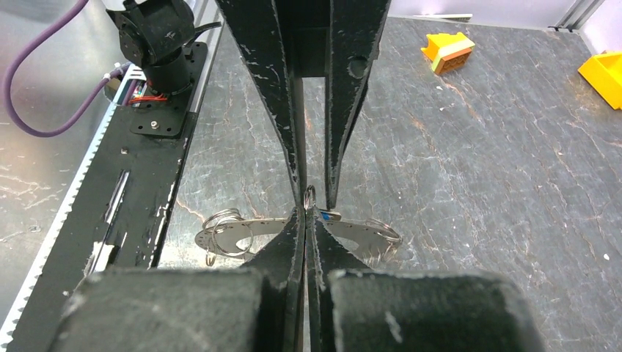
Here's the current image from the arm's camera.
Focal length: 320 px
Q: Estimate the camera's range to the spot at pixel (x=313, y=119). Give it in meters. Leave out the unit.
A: 0.479
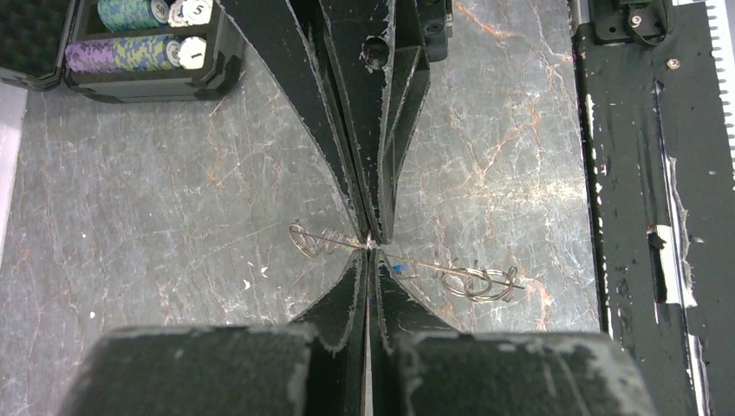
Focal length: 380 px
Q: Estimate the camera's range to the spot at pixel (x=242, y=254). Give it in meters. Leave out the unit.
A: 0.416
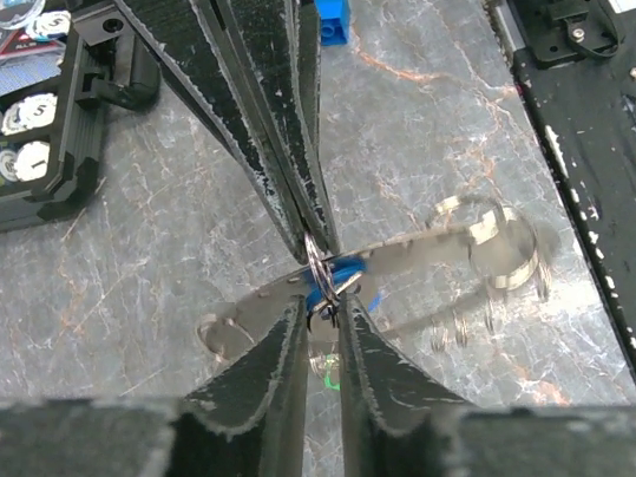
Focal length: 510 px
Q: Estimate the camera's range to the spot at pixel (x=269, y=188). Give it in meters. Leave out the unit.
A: 0.123
